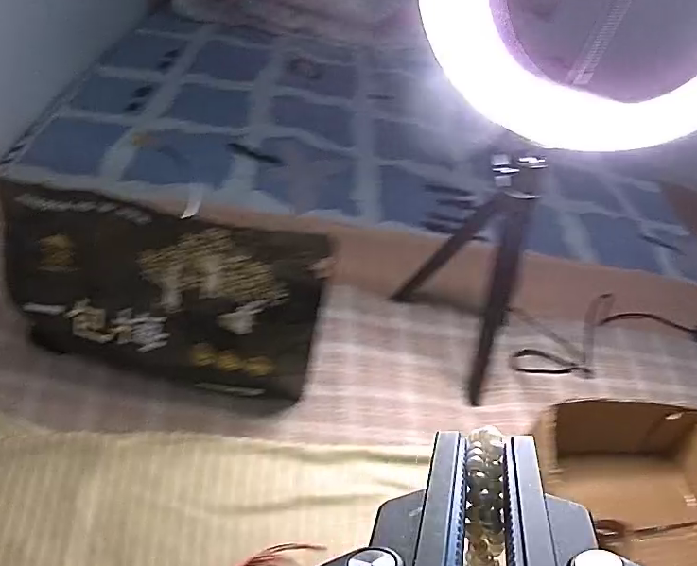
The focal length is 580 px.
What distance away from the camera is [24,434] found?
0.35m

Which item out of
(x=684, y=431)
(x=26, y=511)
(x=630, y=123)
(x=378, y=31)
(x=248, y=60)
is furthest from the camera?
(x=378, y=31)

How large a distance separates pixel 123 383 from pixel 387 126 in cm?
58.4

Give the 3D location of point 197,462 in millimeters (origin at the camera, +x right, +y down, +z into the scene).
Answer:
(-107, 119, 376)

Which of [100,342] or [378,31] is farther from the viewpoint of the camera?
[378,31]

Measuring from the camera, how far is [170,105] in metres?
0.77

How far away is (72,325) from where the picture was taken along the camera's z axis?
15.48 inches

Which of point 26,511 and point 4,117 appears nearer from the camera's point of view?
point 26,511

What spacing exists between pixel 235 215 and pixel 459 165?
0.36 metres

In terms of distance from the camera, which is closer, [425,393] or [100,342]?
[100,342]

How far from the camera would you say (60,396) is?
39.0 cm

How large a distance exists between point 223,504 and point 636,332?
469 millimetres

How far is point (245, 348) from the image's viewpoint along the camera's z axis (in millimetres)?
395

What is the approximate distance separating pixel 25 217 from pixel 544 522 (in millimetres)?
373

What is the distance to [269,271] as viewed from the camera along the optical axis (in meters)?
0.36

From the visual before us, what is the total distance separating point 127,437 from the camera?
372mm

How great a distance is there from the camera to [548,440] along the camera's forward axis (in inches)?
14.53

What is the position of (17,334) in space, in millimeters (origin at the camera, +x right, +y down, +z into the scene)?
(-273, 38, 419)

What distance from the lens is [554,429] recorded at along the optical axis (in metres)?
0.41

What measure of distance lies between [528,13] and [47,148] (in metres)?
0.88

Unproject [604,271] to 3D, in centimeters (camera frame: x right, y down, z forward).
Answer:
(31.1, -1.6, 66.4)

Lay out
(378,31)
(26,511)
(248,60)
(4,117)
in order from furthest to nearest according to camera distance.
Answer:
(378,31) → (248,60) → (4,117) → (26,511)

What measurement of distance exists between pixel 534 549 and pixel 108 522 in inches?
13.00
